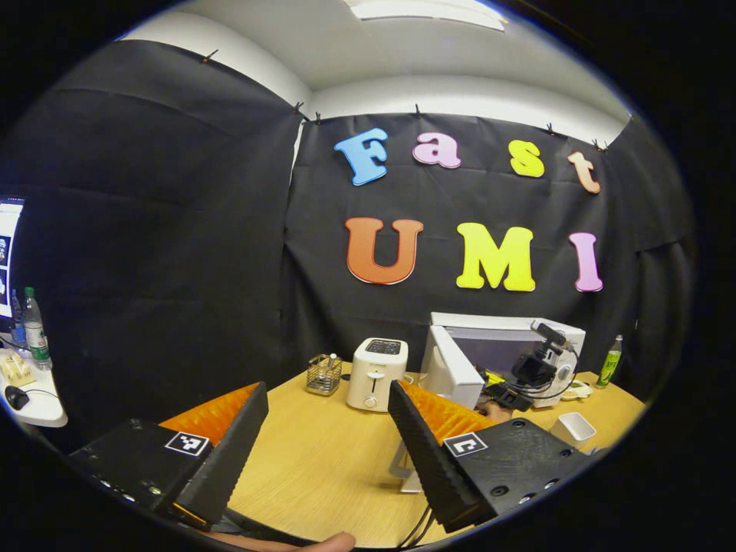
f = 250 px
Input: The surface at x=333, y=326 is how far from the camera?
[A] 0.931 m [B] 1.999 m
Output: A
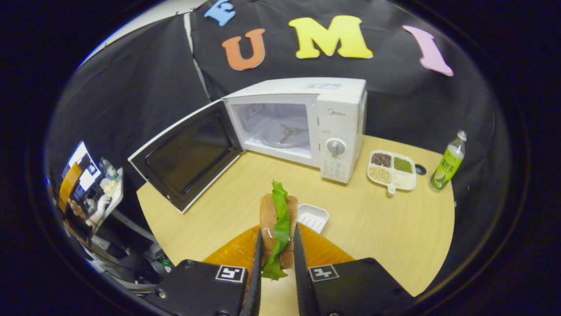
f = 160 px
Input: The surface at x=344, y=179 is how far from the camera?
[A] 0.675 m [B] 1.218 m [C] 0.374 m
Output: C
